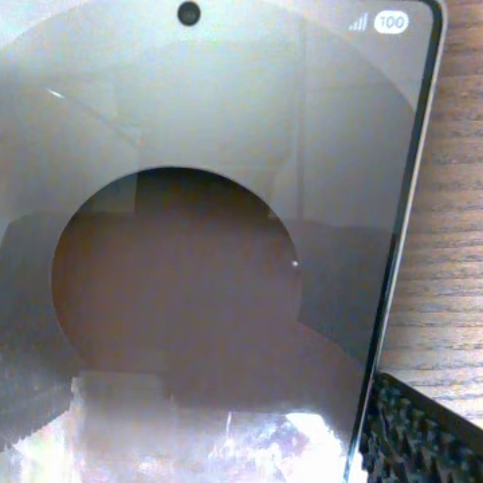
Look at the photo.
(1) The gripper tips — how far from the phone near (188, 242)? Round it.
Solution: 0.04 meters
